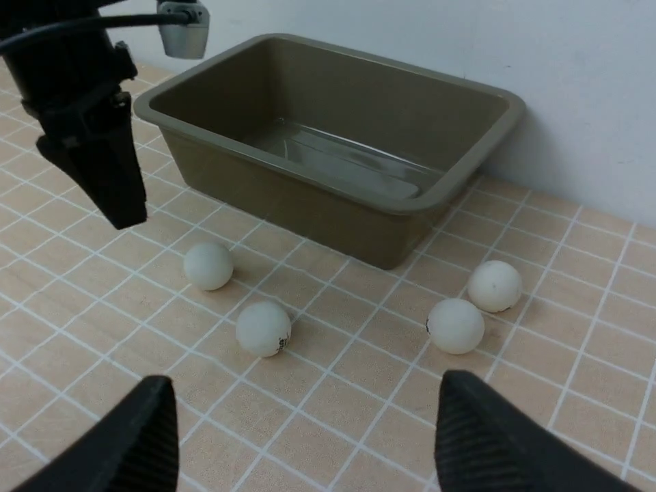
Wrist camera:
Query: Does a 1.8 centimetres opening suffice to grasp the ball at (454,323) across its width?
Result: No
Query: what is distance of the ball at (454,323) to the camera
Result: Close to 430 millimetres.
